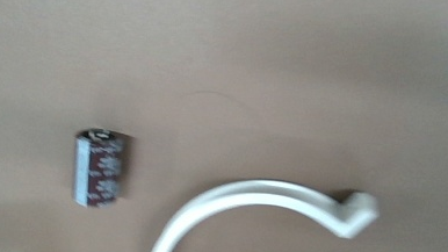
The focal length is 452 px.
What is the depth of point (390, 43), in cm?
27.0
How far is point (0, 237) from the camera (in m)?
0.351
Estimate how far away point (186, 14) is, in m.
0.279
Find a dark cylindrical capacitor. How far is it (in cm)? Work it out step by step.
Pixel: (101, 167)
Endpoints: (98, 207), (104, 129)
Apparent size = √((104 − 98)² + (207 − 129)²) = 78 px
Physical size ≈ 5.3 cm
Distance from the camera = focal length × physical size / apparent size = 452 × 5.3 / 78 = 30.7 cm
